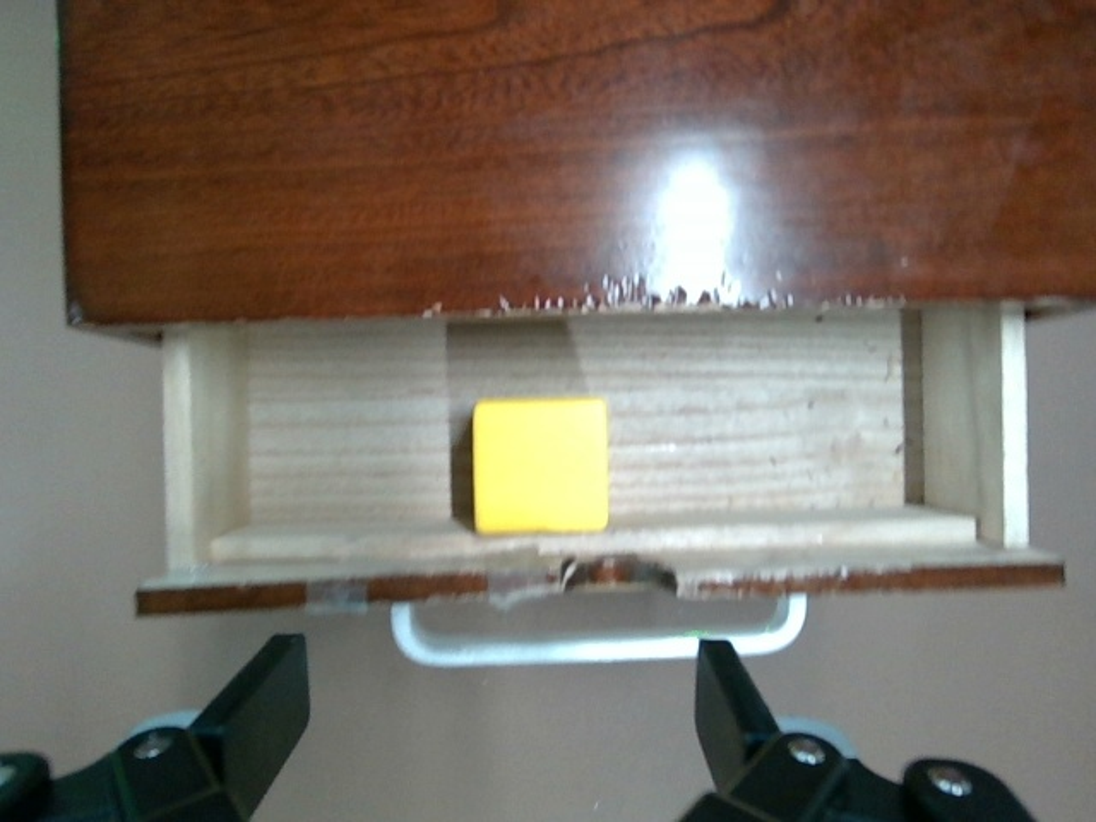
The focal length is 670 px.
### open gripper how much for the block at column 540, row 464?
a. 0.4 inches
b. 2.0 inches
c. 0.9 inches
d. 0.2 inches
b.

### What is the true 3D distance from the block at column 540, row 464 to the handle at column 600, row 649?
a. 3.9 inches
b. 1.1 inches
c. 7.5 inches
d. 2.0 inches
a.

### Is the handle at column 600, row 649 or is the block at column 540, row 464 the farther one from the camera?
a. the block
b. the handle
b.

### The drawer at column 343, row 446 — depth?
a. 5.1 inches
b. 16.7 inches
c. 11.3 inches
d. 7.6 inches
c.

